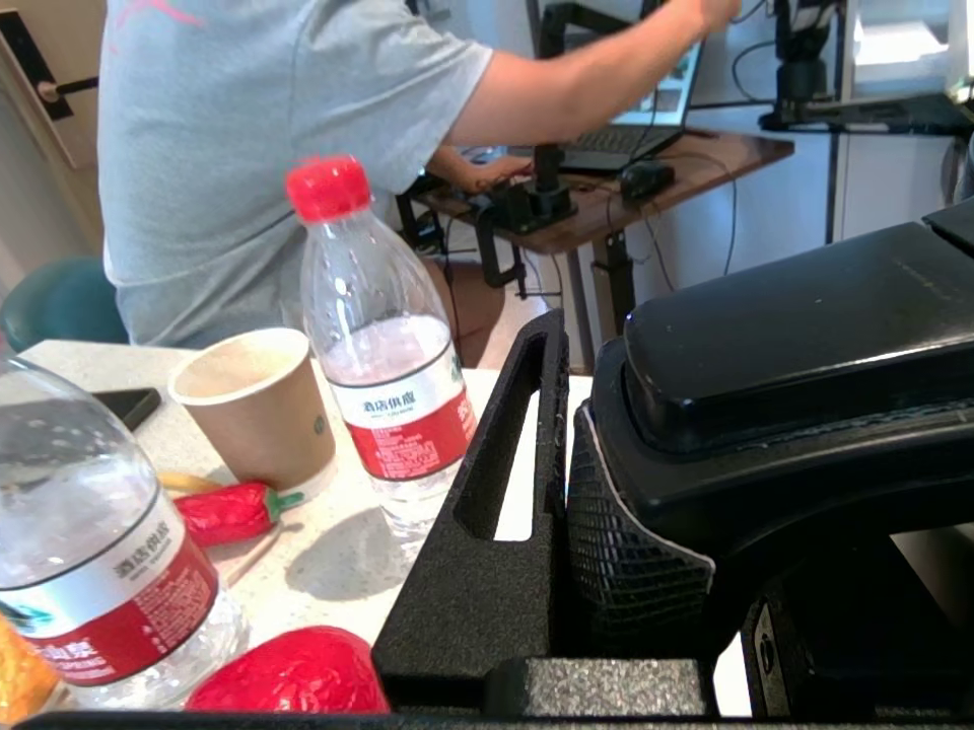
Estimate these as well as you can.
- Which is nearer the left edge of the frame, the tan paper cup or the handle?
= the handle
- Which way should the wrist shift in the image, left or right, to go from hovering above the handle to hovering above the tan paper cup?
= right
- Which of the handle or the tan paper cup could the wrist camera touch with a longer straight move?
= the handle
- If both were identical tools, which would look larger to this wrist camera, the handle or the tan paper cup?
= the tan paper cup
